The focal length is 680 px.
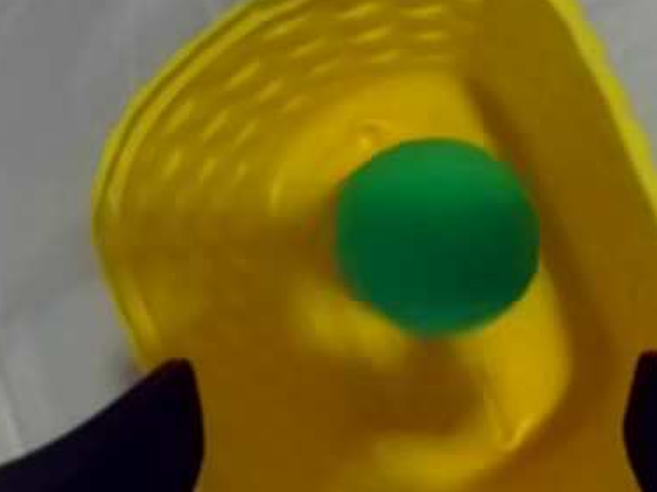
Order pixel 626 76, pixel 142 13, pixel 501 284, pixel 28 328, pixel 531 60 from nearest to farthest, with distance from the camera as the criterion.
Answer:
pixel 531 60 → pixel 501 284 → pixel 626 76 → pixel 142 13 → pixel 28 328

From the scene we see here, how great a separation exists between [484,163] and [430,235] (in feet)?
0.117

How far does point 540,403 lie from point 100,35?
1.100 ft

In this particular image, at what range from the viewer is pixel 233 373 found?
0.291 meters

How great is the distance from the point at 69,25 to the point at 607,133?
13.79 inches

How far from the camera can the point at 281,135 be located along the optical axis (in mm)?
335

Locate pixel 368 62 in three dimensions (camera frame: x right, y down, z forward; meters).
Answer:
(0.018, -0.086, 0.308)

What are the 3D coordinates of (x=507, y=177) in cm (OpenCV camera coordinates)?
(7.0, -2.7, 26.1)

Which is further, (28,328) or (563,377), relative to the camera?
(28,328)

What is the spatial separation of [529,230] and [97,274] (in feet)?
0.859

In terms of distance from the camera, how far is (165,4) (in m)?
0.382

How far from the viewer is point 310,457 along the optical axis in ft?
0.978

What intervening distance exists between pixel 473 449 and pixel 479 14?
20.2 cm

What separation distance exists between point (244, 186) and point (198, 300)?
0.227 ft

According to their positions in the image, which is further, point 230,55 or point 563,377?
point 563,377

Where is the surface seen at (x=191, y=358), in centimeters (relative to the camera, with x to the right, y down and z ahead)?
(-5.7, 4.6, 27.4)

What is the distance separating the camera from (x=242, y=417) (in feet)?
0.927

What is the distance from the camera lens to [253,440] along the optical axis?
280 mm

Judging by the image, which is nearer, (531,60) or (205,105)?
(531,60)

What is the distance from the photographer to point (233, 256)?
32.2 cm

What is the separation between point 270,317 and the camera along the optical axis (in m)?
0.328

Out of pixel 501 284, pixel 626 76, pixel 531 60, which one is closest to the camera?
pixel 531 60

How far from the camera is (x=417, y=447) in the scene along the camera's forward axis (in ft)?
1.054
